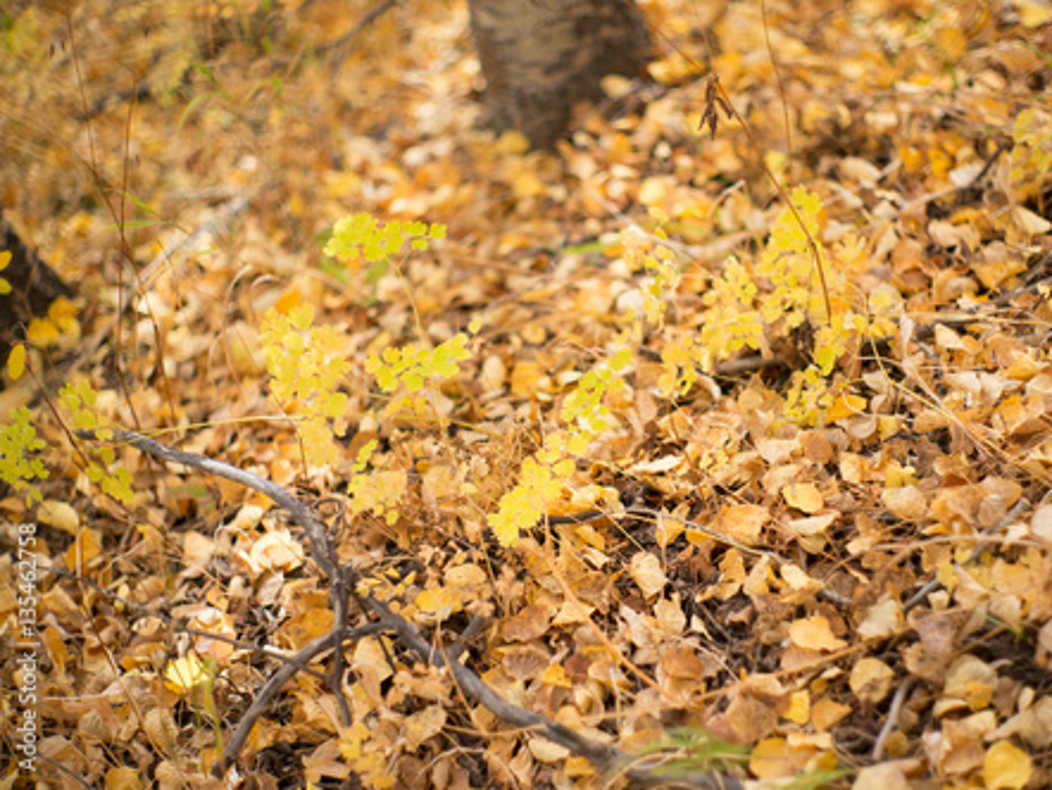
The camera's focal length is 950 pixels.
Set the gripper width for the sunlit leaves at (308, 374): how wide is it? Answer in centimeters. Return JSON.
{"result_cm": 5.6}

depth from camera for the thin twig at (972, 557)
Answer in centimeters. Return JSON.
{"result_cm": 58.1}

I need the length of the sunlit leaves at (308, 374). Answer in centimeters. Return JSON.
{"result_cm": 11.2}

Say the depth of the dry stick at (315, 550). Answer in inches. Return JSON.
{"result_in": 26.2}

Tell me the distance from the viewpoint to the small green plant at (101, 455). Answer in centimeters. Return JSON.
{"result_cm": 72.4}

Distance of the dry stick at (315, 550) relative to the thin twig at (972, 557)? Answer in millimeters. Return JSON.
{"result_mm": 437}

